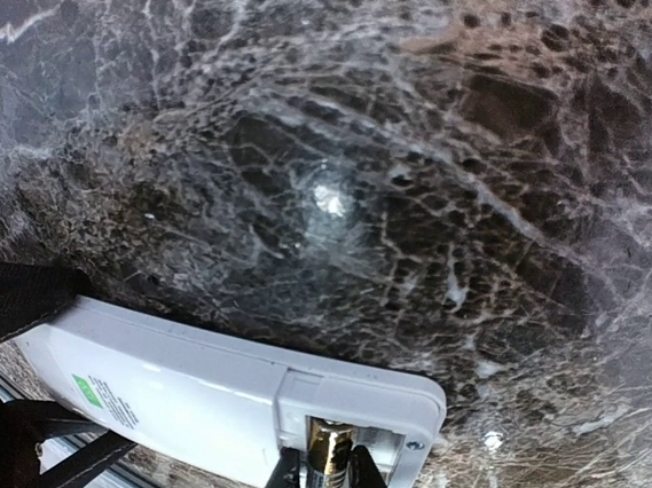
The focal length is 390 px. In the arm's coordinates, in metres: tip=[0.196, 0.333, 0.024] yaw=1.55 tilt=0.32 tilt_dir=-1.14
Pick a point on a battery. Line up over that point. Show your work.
Battery: pixel (330, 439)
Spot straight below the gripper: (325, 462)
Gap right in the image: about 0.002 m
Gap up in the image: about 0.018 m
Image right, in the arm's axes = (cos(yaw), sin(yaw)) = (cos(1.55), sin(1.55)) = (0.021, 1.000)
Image up, in the arm's axes = (-sin(yaw), cos(yaw)) = (-1.000, 0.021)
Move = gap right * image right + gap up * image up = 0.002 * (0.021, 1.000) + 0.018 * (-1.000, 0.021) = (-0.018, 0.002) m
Goal = tip + move = (0.196, 0.333) + (-0.018, 0.002) = (0.178, 0.335) m
Distance to move = sqrt((-0.018)^2 + 0.002^2) = 0.018 m
Already lined up (within 0.02 m)? 0.018 < 0.02, so yes
